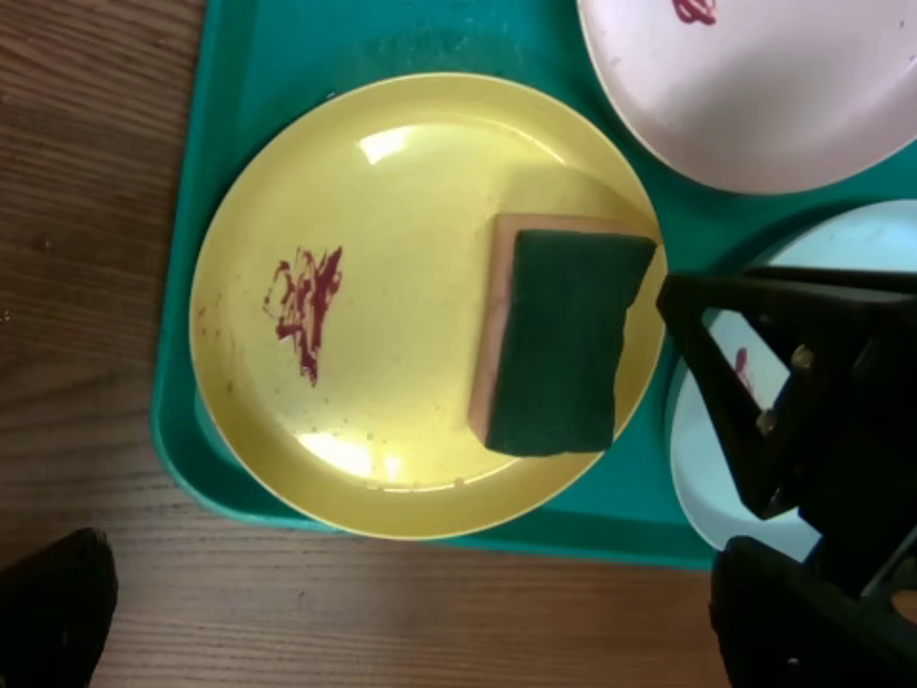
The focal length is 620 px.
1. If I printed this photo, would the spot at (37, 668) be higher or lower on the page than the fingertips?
lower
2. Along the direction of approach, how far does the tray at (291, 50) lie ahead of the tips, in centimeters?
16.9 cm
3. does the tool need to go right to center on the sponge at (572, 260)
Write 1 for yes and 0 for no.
1
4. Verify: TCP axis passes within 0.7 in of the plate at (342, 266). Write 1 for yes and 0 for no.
0
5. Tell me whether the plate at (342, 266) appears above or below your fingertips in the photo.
above
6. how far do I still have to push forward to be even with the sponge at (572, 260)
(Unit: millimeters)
145 mm
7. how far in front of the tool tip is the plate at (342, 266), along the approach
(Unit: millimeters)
161 mm
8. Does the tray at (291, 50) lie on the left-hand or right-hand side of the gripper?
left
